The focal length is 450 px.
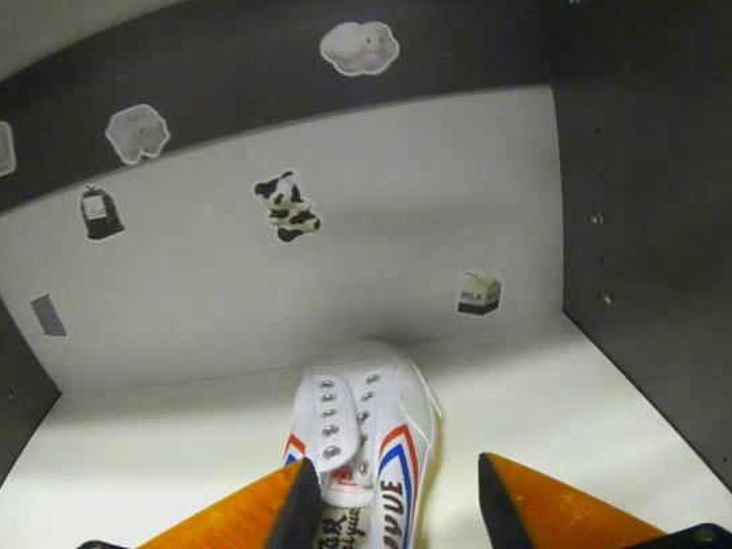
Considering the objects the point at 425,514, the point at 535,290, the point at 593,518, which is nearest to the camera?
the point at 593,518

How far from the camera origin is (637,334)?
9.28 inches

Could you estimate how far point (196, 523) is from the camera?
100 mm

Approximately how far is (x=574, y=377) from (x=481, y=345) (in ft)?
0.287

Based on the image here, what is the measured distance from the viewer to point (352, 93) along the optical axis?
0.260 m

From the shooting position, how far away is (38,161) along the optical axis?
0.845 feet

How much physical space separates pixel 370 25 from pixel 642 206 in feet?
0.692

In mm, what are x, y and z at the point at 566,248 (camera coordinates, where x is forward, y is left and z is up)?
(322, -162, 24)

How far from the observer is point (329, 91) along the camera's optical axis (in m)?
0.258

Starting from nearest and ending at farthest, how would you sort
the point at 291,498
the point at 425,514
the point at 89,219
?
the point at 291,498 → the point at 425,514 → the point at 89,219

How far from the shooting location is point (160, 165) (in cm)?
27.3

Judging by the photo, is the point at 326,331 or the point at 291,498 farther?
the point at 326,331

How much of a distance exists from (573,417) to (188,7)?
0.398 m

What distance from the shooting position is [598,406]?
9.45 inches

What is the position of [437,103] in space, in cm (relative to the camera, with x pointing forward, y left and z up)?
(26.6, -4.7, 13.1)

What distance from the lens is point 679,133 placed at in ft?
0.493

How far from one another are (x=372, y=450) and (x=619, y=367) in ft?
0.635

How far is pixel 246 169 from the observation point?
28.1cm

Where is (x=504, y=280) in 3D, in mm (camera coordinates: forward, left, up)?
(339, -113, -6)

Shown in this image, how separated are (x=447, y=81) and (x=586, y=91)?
3.66 inches

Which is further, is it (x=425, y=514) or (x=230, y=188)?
(x=230, y=188)

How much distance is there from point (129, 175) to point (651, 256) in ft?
1.146

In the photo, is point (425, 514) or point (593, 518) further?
point (425, 514)
